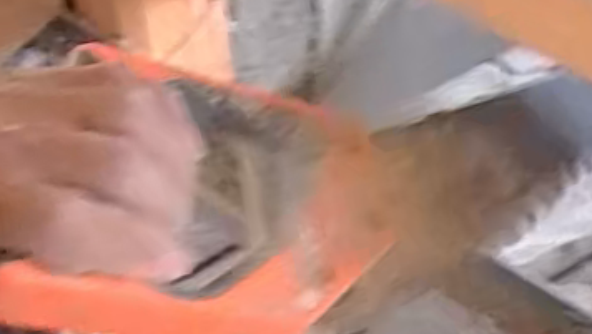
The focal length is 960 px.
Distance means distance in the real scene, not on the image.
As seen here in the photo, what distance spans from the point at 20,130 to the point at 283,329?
0.332ft

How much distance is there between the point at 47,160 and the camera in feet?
0.900

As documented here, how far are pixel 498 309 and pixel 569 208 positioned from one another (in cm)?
22.3

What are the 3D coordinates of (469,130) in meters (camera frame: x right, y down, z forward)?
(0.079, -0.017, 0.451)

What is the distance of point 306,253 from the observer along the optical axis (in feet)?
1.060

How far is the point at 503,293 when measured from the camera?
589 millimetres

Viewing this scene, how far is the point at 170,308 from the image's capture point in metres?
0.280

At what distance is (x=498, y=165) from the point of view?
1.457 ft

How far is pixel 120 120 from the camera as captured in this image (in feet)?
0.931

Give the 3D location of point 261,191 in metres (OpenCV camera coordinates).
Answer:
(-0.012, 0.009, 0.339)

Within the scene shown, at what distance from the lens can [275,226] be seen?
0.326m

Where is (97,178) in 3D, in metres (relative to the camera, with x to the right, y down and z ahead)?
(-0.057, 0.003, 0.272)

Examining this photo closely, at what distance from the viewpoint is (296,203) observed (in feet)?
1.106

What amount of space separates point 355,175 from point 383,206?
16 mm

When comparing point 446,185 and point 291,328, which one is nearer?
point 291,328

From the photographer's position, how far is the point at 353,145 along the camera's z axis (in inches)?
14.92

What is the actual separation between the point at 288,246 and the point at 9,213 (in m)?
0.097

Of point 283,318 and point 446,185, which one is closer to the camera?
point 283,318

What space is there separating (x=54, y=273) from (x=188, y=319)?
0.045 m

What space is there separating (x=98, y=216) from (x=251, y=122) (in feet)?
0.372
